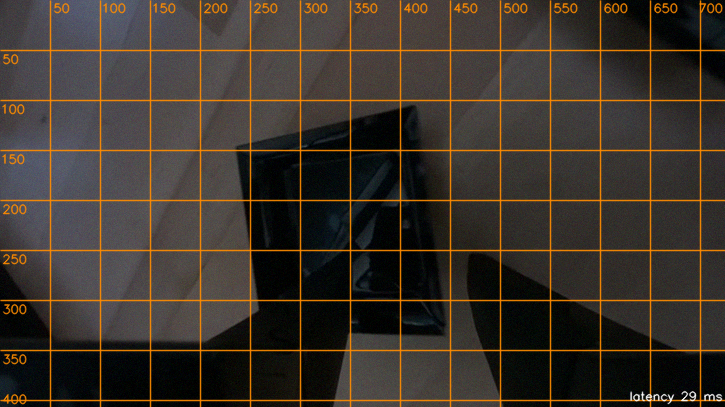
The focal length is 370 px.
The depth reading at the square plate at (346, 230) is 115 millimeters.
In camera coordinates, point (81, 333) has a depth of 182 millimeters.
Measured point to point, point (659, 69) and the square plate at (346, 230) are 91 millimeters apart.
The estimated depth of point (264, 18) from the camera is 127 millimeters.
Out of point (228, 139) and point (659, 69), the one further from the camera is point (228, 139).
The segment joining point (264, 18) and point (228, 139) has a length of 45 millimeters.
